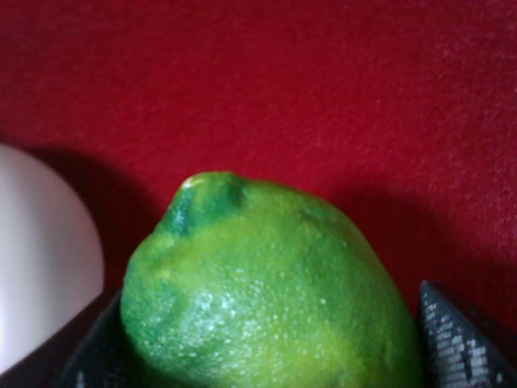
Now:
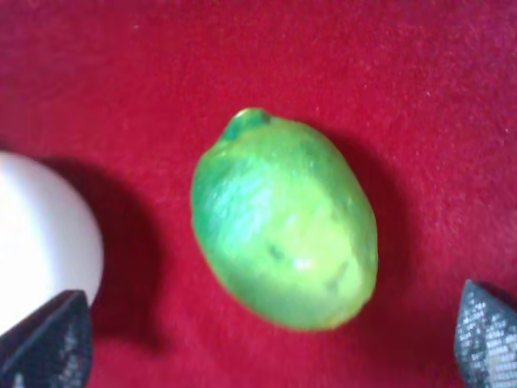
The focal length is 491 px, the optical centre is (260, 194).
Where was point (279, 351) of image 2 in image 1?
out of view
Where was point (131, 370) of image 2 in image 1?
out of view
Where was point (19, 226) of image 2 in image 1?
out of view
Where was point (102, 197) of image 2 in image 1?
[107, 196]
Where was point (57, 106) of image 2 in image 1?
[56, 85]
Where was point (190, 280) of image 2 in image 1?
hidden
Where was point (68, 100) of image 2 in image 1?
[69, 79]
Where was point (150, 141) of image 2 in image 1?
[167, 131]
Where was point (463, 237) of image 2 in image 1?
out of view
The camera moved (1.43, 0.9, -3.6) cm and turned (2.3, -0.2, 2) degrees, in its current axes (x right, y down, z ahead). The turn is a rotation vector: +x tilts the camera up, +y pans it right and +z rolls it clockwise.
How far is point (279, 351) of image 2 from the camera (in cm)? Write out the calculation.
Same point in image 1: out of view, so can't triangulate
Estimated depth ≈ 22.9 cm
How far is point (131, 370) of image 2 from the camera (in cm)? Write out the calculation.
Same point in image 1: out of view, so can't triangulate
Estimated depth ≈ 23.7 cm
